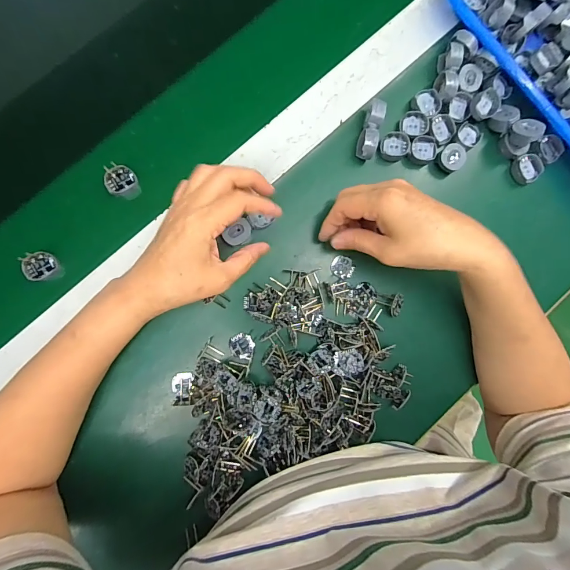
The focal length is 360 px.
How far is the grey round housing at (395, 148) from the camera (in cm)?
37.1
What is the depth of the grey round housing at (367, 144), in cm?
35.7
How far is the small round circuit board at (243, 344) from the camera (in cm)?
35.4
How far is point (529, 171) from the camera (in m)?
0.380
